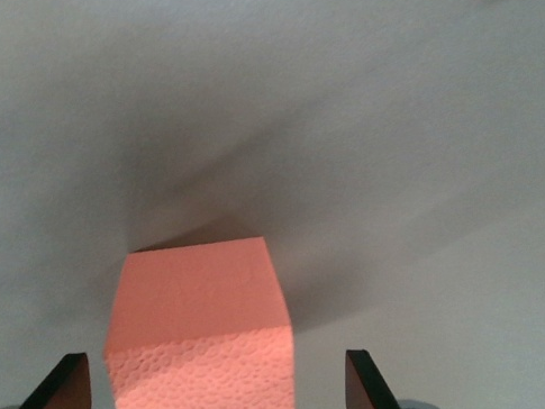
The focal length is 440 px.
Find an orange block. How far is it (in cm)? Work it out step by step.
Location: (200, 347)
Opposite edges: (108, 368), (292, 345)
Span in pixels = sqrt((292 - 108)**2 + (368 - 345)**2) = 185 px
Physical span ~ 5.5 cm
Distance from the camera = focal length * physical span / span in pixels = 440 * 5.5 / 185 = 13.1 cm
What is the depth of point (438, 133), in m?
0.18
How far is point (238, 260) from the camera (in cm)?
16.9
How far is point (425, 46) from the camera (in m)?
0.16
